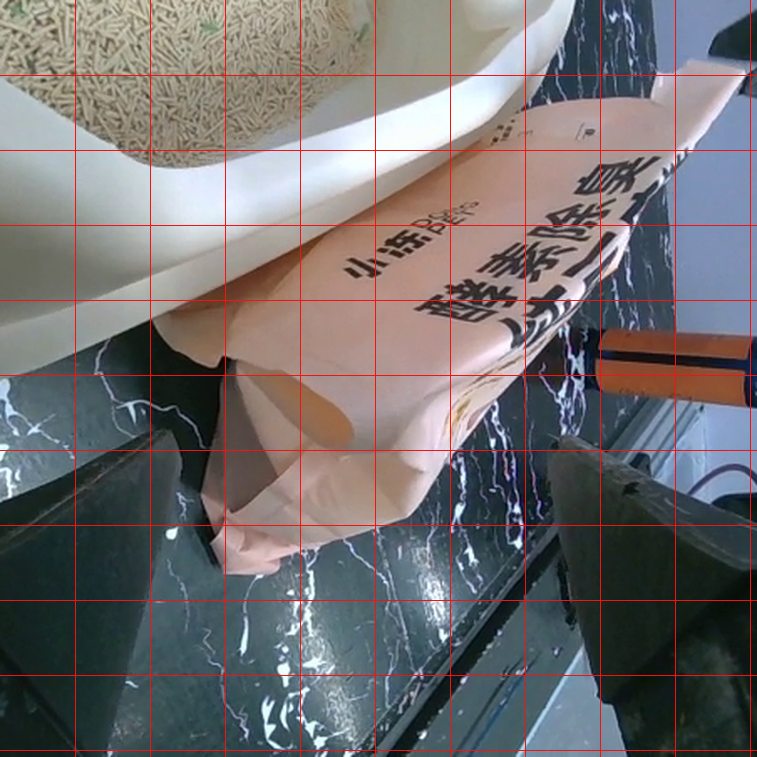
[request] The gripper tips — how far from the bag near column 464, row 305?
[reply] 5.0 cm.
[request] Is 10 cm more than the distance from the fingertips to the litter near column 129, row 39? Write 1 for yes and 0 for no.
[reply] 0
